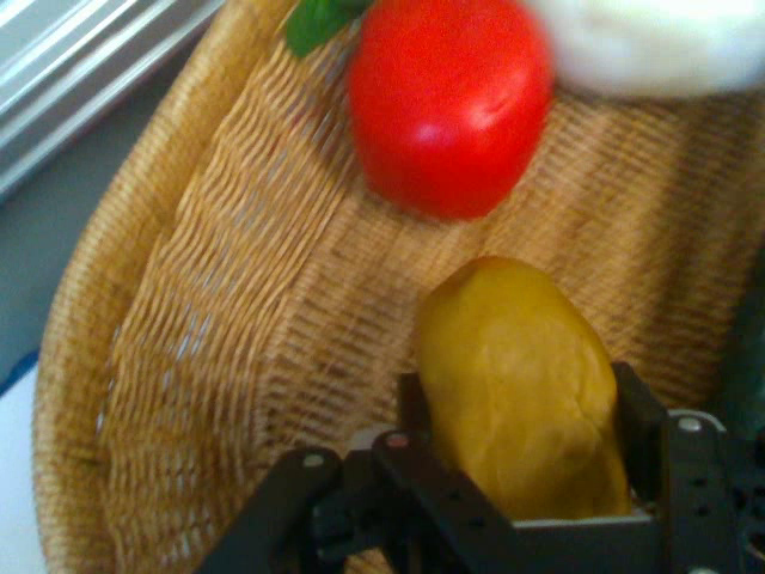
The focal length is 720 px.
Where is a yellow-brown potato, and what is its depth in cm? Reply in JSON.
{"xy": [520, 382], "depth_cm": 15.8}
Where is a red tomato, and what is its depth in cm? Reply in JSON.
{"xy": [447, 102], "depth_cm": 22.3}
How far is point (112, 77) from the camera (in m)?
0.435
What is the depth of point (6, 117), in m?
0.401
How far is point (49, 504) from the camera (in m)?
0.196
